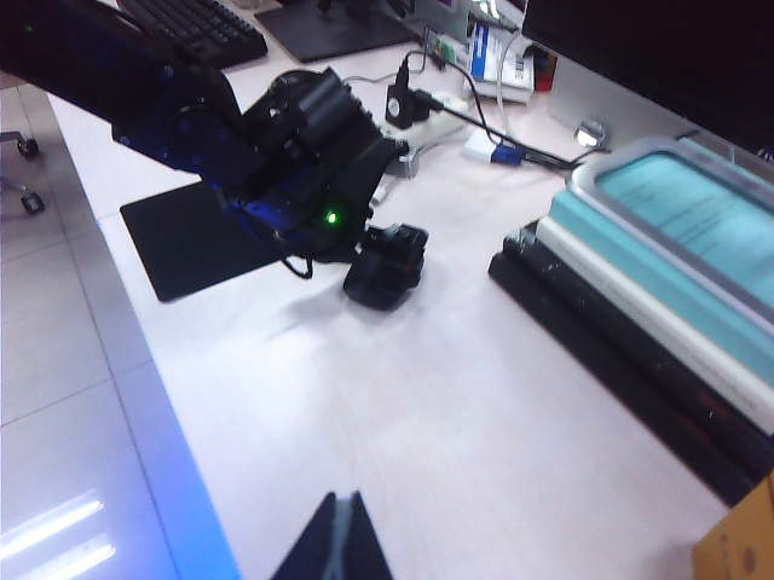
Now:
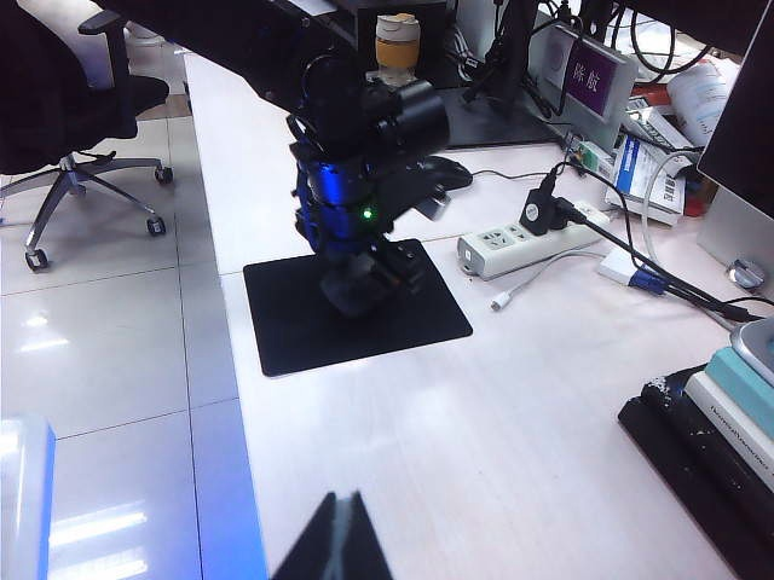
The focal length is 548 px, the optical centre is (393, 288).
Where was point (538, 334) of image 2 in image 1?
[415, 218]
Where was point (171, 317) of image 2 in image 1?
[71, 292]
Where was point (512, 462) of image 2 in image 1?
[401, 328]
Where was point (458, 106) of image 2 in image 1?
[316, 18]
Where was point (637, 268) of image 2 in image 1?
[496, 145]
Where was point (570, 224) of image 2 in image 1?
[431, 113]
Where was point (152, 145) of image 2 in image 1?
[7, 117]
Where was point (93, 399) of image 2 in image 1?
[9, 388]
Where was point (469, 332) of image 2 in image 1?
hidden
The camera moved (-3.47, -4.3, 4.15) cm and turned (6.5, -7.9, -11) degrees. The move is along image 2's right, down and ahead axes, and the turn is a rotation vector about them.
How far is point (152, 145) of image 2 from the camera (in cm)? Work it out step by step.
In image 1: (7, 117)
Lens distortion: small
Corrected for the turn = (7, 117) rotated by (-6.5, 7.9, 11) degrees = (149, 138)
Disparity in y = 138 - 145 = -7 px, too small to triangulate
Estimated depth ≈ 243.0 cm
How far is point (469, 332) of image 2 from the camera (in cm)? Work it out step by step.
In image 1: hidden, so can't triangulate
Estimated depth ≈ 58.1 cm
